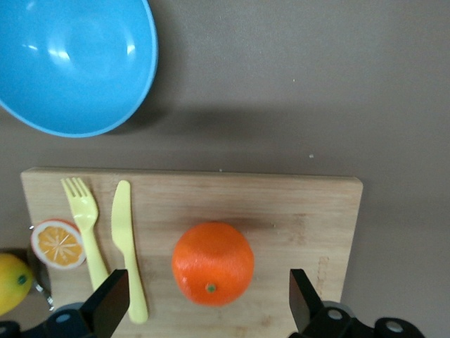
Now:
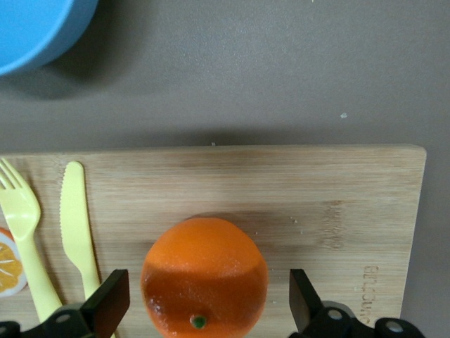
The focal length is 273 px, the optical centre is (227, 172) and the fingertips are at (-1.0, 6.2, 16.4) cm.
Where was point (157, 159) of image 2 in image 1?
[182, 181]
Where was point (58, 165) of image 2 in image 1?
[112, 181]
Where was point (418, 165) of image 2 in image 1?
[357, 193]
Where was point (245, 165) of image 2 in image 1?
[242, 188]
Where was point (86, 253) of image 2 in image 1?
[128, 242]
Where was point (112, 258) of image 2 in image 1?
[146, 246]
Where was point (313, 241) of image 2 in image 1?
[285, 239]
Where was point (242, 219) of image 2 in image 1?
[238, 223]
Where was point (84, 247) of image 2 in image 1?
[127, 238]
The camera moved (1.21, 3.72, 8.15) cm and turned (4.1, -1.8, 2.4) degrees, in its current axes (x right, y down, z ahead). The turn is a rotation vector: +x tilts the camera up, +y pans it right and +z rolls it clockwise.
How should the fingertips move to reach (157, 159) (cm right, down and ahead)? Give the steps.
Same point in image 1: (182, 181)
Lens distortion: small
With the camera's turn undone = (182, 181) rotated by (-4.1, 1.8, -2.4) degrees = (191, 202)
Parallax in y = 202 − 159 = 43 px
Pixels from centre = 202 − 172 = 30 px
Depth = (focal length × move down − pixels from centre × move ahead) / parallax = (273 × 3.72 − 30 × 8.15) / 43 = (1015.56 − 244.5) / 43 = 771.06 / 43 = 17.9 cm
Right of the camera = (x − centre x) × depth / focal length = (157 − 227) × 17.9 / 273 = -4.6 cm
Down from the camera = (y − centre y) × depth / focal length = (159 − 172) × 17.9 / 273 = -0.9 cm
Offset = (right, down, depth) − fingertips = (-4.6, -0.9, 17.9) − (-1.0, 6.2, 16.4) = (-3.6, -7.1, 1.5) cm
Between the fingers? no
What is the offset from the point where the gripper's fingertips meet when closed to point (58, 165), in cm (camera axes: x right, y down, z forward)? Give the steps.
Same point in image 1: (112, 181)
Lens distortion: small
With the camera's turn undone = (112, 181) rotated by (-4.1, 1.8, -2.4) degrees = (122, 205)
Parallax in x = 122 − 58 = 64 px
Pixels from centre = 122 − 227 = -105 px
Depth = (focal length × move right − pixels from centre × move ahead) / parallax = (273 × 1.21 − (-105) × 8.15) / 64 = (330.33 − (-855.75)) / 64 = 1186.08 / 64 = 18.5 cm
Right of the camera = (x − centre x) × depth / focal length = (58 − 227) × 18.5 / 273 = -11.5 cm
Down from the camera = (y − centre y) × depth / focal length = (165 − 172) × 18.5 / 273 = -0.5 cm
Offset = (right, down, depth) − fingertips = (-11.5, -0.5, 18.5) − (-1.0, 6.2, 16.4) = (-10.5, -6.7, 2.1) cm
Between the fingers? no
